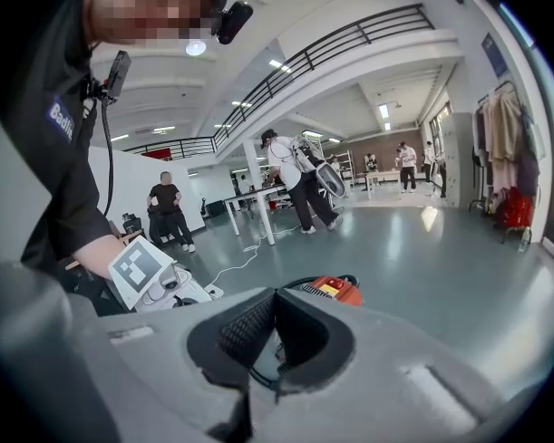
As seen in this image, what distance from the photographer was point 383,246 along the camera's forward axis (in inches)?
44.26

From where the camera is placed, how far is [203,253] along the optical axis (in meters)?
2.101

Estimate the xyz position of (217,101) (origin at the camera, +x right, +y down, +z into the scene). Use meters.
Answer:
(-2.276, -4.536, 3.927)

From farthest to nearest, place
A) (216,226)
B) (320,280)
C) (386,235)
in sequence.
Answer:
(216,226)
(386,235)
(320,280)

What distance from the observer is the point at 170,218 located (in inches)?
92.08

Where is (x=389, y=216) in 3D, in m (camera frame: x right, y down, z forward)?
(1.685, -0.075, 1.713)

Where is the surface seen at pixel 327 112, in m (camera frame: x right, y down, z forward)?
(1.488, -3.177, 3.221)

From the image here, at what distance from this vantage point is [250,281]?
46.16 inches

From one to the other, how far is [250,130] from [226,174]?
3.281m

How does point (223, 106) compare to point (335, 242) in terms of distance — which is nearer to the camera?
point (335, 242)

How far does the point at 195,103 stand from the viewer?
14.557ft

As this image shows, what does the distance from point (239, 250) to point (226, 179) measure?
5255 millimetres

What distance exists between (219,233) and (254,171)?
2.103m

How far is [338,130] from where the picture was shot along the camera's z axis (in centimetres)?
450.8

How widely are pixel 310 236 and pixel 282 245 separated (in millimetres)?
383

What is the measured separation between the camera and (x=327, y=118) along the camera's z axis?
353.9 centimetres

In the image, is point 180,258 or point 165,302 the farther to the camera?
point 180,258

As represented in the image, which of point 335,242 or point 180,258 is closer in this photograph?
point 335,242

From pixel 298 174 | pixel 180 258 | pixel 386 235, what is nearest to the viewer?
pixel 386 235

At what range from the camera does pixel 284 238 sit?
6.238 ft

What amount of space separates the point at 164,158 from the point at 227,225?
11.740ft

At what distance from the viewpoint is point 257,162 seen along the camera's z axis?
392.1cm

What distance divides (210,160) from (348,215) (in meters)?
5.274
